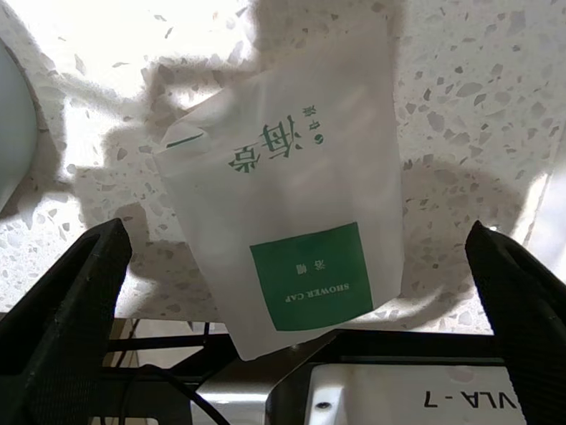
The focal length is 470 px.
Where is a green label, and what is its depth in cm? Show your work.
Location: (309, 266)
Edges: (262, 292), (365, 268)
Span in the image = sqrt((365 - 262)^2 + (292 - 268)^2) = 106 px
Real span ≈ 2.9 cm
Distance = focal length * real span / span in the image = 470 * 2.9 / 106 = 12.9 cm
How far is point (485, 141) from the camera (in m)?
0.129
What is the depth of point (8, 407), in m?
0.076
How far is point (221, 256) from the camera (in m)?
0.130
